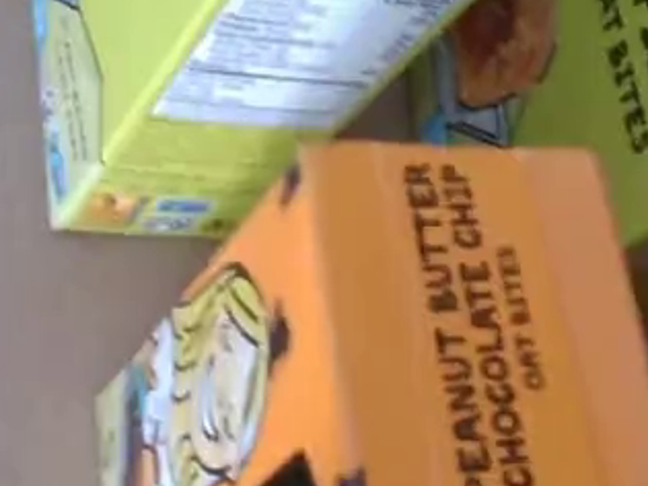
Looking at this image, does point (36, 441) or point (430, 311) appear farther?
point (36, 441)

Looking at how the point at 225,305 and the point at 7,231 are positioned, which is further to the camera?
the point at 7,231

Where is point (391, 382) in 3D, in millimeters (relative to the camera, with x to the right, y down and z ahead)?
(9, 18, 161)

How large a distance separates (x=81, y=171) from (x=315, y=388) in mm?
135

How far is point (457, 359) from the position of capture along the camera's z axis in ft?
0.542

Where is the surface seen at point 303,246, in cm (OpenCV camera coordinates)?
(-0.3, 0.0, 17.0)

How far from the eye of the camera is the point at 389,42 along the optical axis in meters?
0.234

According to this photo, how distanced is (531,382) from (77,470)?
154mm

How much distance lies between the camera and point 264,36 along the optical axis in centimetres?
22.5

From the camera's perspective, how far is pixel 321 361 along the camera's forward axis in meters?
0.163

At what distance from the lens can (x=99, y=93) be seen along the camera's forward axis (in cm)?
26.8

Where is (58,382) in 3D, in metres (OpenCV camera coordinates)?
(-0.064, 0.033, 0.297)

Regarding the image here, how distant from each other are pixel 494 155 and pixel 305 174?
2.9cm

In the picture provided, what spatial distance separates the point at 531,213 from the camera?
17.8 centimetres

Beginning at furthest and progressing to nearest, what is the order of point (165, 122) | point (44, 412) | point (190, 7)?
point (44, 412)
point (165, 122)
point (190, 7)

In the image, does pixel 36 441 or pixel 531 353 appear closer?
pixel 531 353

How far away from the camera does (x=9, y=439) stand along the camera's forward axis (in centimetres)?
28.8

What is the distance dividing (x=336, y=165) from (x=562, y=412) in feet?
0.146

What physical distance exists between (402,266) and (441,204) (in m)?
0.012

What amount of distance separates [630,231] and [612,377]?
10.3 cm

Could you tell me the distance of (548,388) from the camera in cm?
16.8

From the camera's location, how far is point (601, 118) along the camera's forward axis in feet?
0.912

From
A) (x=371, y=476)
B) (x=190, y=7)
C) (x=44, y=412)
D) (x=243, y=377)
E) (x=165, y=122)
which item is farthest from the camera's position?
(x=44, y=412)
